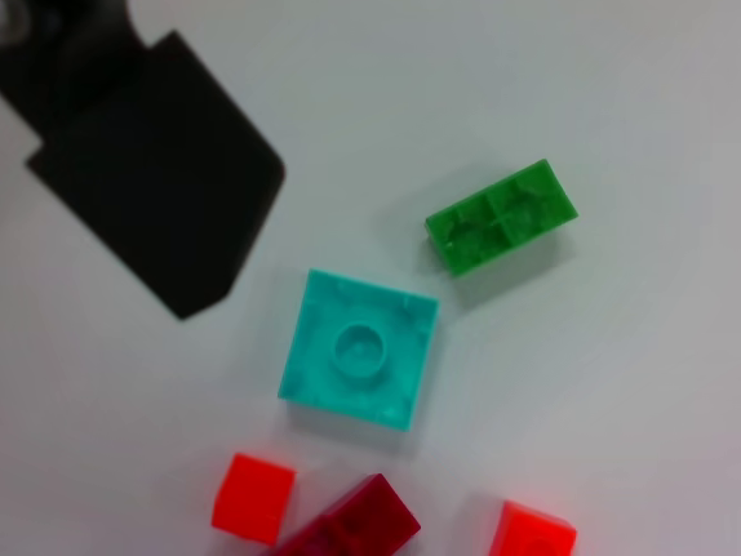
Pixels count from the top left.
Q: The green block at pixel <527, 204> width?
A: Best guess: 1.5 centimetres.
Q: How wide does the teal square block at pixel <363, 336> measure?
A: roughly 3.1 centimetres
